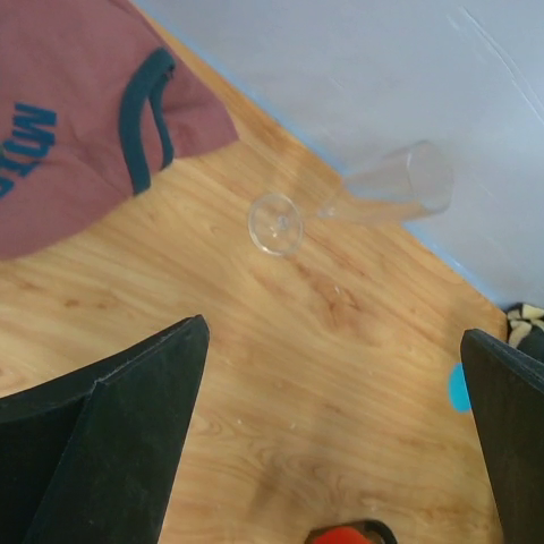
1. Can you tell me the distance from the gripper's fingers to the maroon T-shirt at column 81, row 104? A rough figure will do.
31 centimetres
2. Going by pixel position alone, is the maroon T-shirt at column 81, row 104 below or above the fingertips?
above
